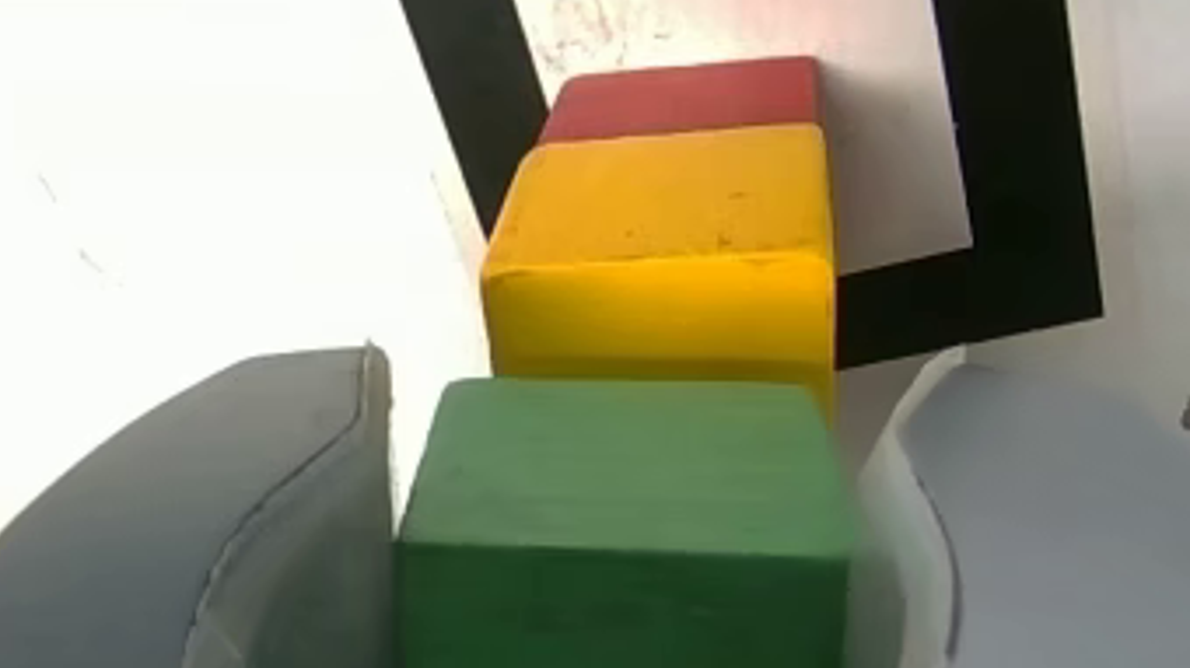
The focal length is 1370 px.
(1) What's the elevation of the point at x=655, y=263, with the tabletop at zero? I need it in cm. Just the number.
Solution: 8.4
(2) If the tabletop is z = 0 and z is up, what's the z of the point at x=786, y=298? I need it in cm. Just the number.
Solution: 8.6
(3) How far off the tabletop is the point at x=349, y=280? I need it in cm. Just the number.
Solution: 0.0
